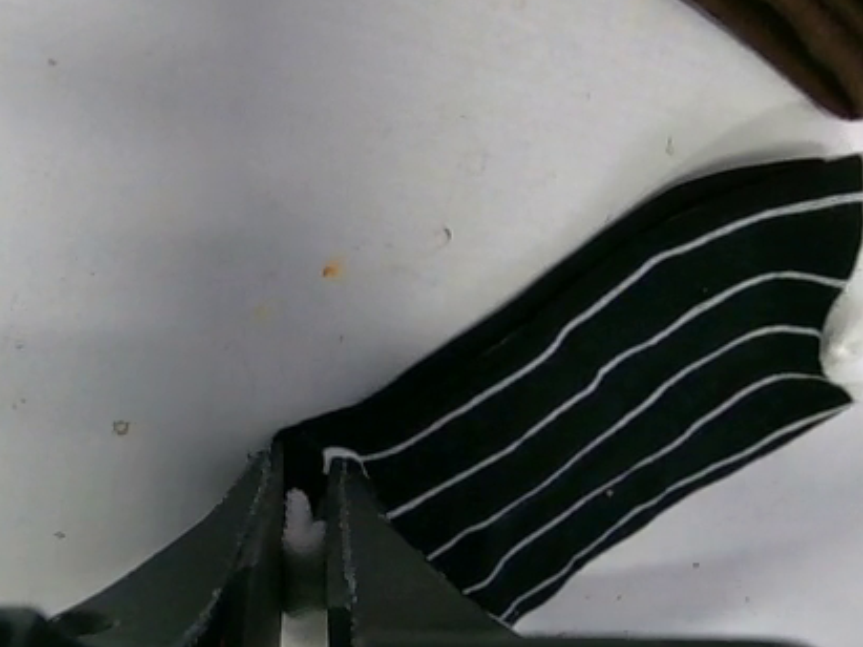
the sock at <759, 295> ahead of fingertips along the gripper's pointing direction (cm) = 3.6
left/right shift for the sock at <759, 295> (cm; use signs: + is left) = -8.9
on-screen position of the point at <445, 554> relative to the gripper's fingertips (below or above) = below
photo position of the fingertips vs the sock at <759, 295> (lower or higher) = lower
